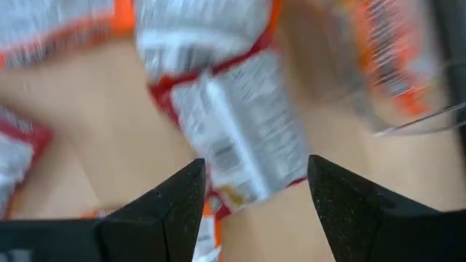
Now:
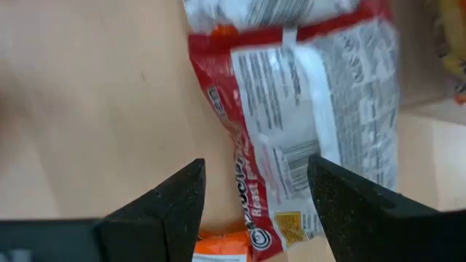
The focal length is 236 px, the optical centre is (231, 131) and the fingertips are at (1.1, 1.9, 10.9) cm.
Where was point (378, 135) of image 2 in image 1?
[270, 130]
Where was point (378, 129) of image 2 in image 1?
[271, 125]
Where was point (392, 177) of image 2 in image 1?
[296, 152]
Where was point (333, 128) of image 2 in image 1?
[239, 128]
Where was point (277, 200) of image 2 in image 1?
[217, 176]
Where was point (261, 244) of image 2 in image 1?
[214, 207]
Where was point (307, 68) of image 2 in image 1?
[215, 93]
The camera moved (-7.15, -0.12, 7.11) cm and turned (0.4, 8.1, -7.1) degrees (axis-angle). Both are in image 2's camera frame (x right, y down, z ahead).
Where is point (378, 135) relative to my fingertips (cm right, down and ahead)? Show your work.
In image 1: (270, 130)
Lens distortion: small
Without the rotation = (270, 130) rotated by (-0.4, -8.1, 7.1) degrees = (236, 134)
Parallax in x = 236 - 378 = -142 px
Pixels from centre = 236 - 231 = 5 px
Depth = (focal length · move right - pixels from centre · move ahead) / parallax = (236 · (-7.15) - 5 · 7.11) / (-142) = (-1687.4 - 35.55) / (-142) = -1722.95 / (-142) = 12.1 cm
Right of the camera = (x - centre x) · depth / focal length = (378 - 231) · 12.1 / 236 = 7.5 cm
Down from the camera = (y - centre y) · depth / focal length = (135 - 131) · 12.1 / 236 = 0.2 cm
From the fingertips = (right, down, depth) - fingertips = (7.5, 0.2, 12.1) - (1.1, 1.9, 10.9) = (6.4, -1.7, 1.2) cm
Between the fingers? no
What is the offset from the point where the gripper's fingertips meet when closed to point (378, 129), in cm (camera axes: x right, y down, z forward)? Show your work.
In image 1: (271, 125)
Lens distortion: small
Without the rotation = (271, 125) rotated by (-0.4, -8.1, 7.1) degrees = (238, 130)
Parallax in x = 238 - 378 = -140 px
Pixels from centre = 238 - 231 = 7 px
Depth = (focal length · move right - pixels from centre · move ahead) / parallax = (236 · (-7.15) - 7 · 7.11) / (-140) = (-1687.4 - 49.77) / (-140) = -1737.17 / (-140) = 12.4 cm
Right of the camera = (x - centre x) · depth / focal length = (378 - 231) · 12.4 / 236 = 7.7 cm
Down from the camera = (y - centre y) · depth / focal length = (129 - 131) · 12.4 / 236 = -0.1 cm
From the fingertips = (right, down, depth) - fingertips = (7.7, -0.1, 12.4) - (1.1, 1.9, 10.9) = (6.6, -2.0, 1.5) cm
Between the fingers? no
